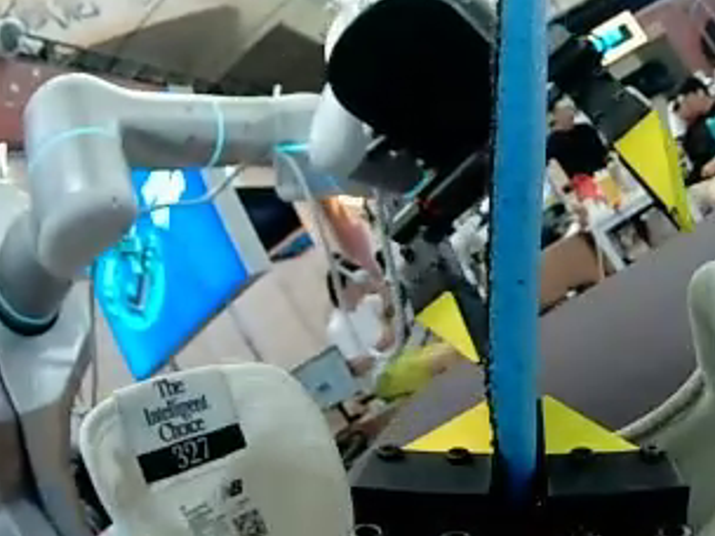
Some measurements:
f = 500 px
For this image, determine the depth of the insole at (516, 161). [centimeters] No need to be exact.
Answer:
Measured from the camera, the insole at (516, 161) is 7 cm away.
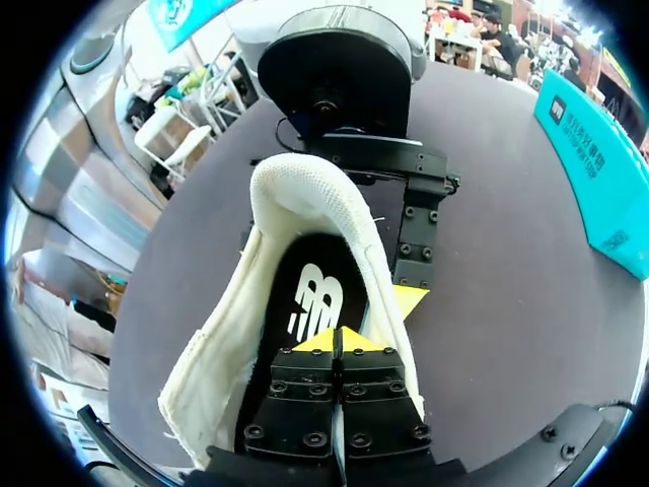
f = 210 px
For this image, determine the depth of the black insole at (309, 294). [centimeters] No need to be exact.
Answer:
Measured from the camera, the black insole at (309, 294) is 13 cm away.
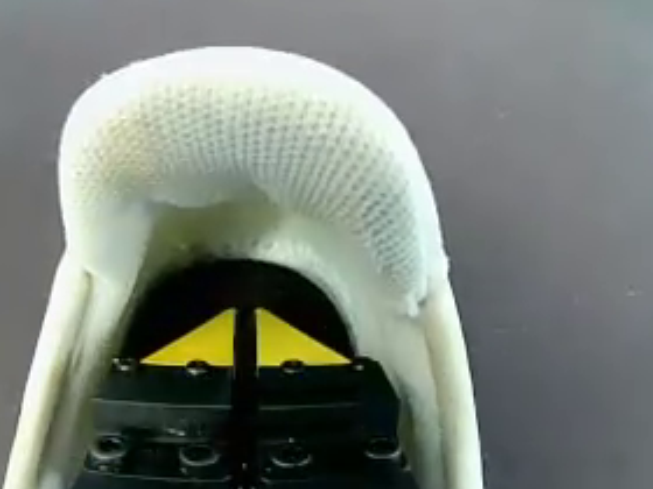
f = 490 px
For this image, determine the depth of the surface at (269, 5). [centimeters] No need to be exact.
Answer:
Measured from the camera, the surface at (269, 5) is 20 cm away.
